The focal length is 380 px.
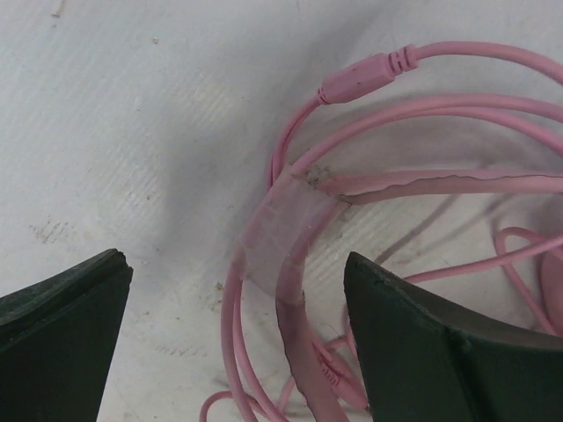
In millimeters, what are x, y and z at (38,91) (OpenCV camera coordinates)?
(-111, -54, 163)

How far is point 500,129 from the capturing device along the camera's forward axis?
0.182m

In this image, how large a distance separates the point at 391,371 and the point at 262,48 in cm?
13.5

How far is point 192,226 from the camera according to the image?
18.7cm

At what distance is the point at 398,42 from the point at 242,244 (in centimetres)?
10.9

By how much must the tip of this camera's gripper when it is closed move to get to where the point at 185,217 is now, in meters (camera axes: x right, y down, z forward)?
(-0.029, -0.015, 0.037)

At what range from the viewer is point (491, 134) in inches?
7.20

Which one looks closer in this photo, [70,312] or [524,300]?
[70,312]

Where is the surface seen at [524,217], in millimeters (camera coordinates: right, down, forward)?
(118, 3, 196)

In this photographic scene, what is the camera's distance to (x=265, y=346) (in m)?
0.210

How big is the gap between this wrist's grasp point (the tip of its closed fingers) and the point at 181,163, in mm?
58

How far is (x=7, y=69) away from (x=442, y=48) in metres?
0.179

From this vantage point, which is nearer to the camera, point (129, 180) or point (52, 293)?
point (52, 293)

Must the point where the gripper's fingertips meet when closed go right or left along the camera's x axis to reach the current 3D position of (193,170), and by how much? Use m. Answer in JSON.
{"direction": "left", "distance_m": 0.023}

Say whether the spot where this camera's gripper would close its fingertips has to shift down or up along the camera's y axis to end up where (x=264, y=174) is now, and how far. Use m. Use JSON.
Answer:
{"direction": "up", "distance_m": 0.036}

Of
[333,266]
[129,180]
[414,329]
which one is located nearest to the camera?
[414,329]

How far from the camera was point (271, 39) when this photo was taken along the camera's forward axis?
6.47 inches

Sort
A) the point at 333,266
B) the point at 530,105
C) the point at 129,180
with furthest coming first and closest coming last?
the point at 333,266, the point at 129,180, the point at 530,105

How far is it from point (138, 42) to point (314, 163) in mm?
95

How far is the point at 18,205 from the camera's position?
0.178 m

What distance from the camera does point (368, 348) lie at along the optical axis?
11.6 centimetres

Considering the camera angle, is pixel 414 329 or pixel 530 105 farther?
pixel 530 105

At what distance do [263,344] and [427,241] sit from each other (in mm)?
102

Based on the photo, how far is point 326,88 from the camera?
14.4 cm

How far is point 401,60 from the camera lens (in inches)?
5.13

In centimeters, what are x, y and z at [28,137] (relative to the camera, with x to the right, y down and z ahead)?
(-12.0, -3.5, 16.9)

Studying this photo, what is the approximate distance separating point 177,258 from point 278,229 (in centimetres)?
7.3
